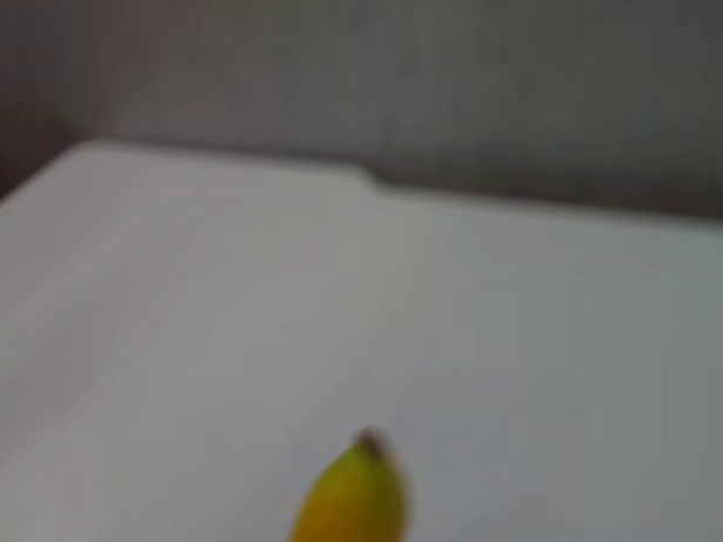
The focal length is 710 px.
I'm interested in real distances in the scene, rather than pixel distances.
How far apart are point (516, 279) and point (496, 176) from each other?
0.347ft

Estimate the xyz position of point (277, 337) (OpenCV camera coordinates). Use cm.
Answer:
(-6.4, 5.1, 54.5)

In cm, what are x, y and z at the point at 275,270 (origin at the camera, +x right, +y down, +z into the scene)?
(-7.5, -0.1, 61.9)

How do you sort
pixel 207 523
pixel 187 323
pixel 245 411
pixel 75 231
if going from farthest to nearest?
pixel 75 231 → pixel 187 323 → pixel 245 411 → pixel 207 523

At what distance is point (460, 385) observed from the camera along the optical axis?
465mm

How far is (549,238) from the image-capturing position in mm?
567

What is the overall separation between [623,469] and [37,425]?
15.73 inches

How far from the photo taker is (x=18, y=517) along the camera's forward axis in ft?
1.501

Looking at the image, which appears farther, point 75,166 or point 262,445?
point 75,166

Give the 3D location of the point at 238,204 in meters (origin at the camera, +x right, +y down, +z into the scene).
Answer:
(-0.124, -0.068, 0.725)

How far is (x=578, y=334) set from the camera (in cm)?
47.8

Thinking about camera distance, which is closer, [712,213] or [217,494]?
[217,494]

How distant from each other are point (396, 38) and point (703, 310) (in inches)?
11.50

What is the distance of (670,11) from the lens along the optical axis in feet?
1.452

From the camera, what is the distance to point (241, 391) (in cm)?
50.7

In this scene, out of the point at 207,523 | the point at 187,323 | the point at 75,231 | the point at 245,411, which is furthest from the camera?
the point at 75,231

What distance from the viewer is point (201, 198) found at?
75.1cm

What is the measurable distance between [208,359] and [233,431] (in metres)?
0.083

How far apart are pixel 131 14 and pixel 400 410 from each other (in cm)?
45.3

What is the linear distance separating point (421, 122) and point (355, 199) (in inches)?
4.50

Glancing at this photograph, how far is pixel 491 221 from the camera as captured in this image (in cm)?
60.3

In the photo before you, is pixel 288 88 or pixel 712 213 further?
pixel 288 88

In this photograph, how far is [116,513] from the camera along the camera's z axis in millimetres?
444
